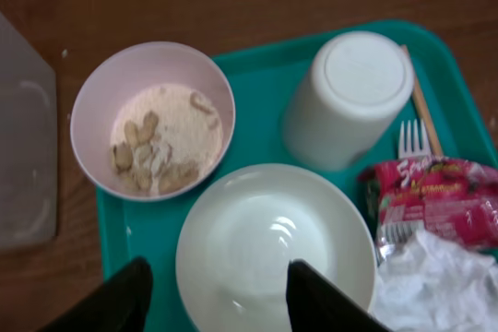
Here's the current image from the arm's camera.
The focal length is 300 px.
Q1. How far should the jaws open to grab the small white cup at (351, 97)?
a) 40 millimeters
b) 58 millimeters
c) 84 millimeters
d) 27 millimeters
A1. b

